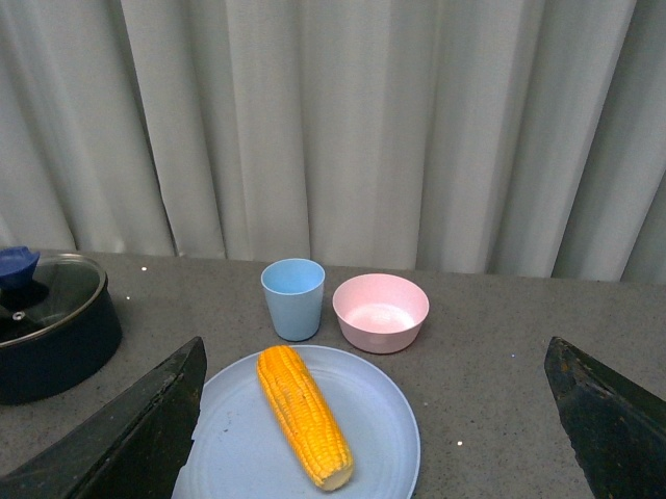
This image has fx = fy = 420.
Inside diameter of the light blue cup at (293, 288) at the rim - 7.0 cm
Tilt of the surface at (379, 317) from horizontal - 5 degrees
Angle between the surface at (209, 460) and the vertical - 80 degrees
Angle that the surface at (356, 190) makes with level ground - 89 degrees
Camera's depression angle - 30 degrees
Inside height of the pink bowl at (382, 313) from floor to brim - 4.1 cm
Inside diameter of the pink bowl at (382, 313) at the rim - 11.1 cm
